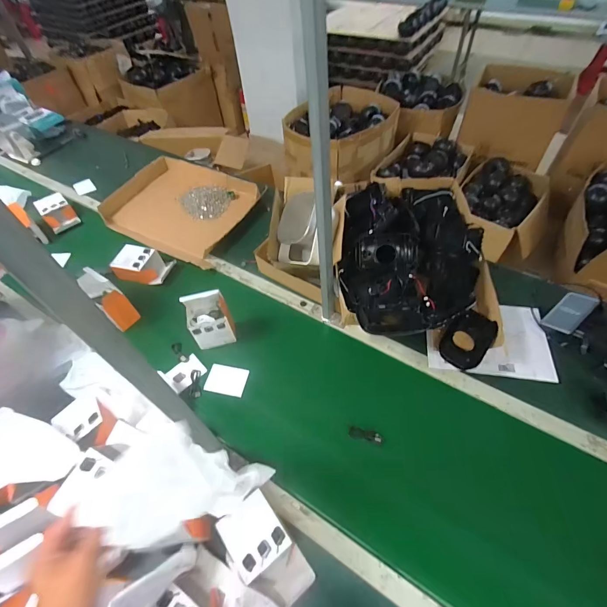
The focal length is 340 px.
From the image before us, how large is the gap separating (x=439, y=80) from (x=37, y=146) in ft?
7.361

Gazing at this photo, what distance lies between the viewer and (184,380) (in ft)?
2.815

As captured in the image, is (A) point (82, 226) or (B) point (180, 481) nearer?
(B) point (180, 481)

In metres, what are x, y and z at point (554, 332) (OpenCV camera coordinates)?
(0.623, 0.073, 0.840)

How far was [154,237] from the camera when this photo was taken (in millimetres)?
1146

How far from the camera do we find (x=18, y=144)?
4.691 ft

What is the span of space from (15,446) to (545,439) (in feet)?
3.501

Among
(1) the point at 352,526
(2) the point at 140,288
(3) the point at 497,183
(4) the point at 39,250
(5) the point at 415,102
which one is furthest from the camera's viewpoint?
(5) the point at 415,102

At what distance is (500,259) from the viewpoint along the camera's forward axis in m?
1.610

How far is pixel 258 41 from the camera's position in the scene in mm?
2346

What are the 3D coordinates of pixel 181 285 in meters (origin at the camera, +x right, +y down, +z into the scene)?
(-0.382, -0.056, 1.057)

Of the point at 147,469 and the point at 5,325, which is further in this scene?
the point at 5,325

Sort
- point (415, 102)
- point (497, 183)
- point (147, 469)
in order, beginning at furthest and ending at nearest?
point (415, 102), point (497, 183), point (147, 469)

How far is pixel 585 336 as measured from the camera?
80.7cm

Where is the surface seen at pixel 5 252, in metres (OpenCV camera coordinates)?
(-0.226, -0.039, 0.257)

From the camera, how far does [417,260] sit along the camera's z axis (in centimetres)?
86.4

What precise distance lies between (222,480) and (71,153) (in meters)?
1.626

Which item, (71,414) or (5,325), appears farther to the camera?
(5,325)

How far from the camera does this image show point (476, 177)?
73.12 inches

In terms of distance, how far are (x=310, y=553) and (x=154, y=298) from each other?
792 mm

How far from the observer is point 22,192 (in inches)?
49.36

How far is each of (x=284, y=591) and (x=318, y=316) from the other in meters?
0.593

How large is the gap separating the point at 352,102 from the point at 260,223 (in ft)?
4.495
